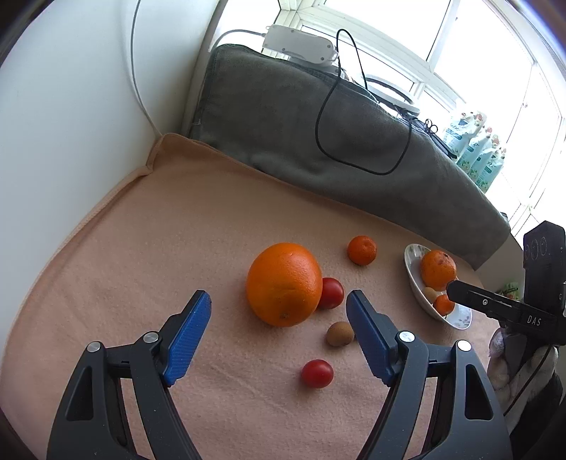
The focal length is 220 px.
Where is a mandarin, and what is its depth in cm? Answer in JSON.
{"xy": [361, 250], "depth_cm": 26.8}
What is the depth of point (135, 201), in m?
0.214
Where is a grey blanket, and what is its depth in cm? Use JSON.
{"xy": [271, 112], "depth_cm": 29.0}
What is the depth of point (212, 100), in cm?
28.0
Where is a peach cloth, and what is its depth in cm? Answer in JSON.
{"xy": [148, 269], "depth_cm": 16.6}
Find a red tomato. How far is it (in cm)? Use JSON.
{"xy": [331, 292], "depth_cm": 20.2}
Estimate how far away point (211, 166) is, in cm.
30.9
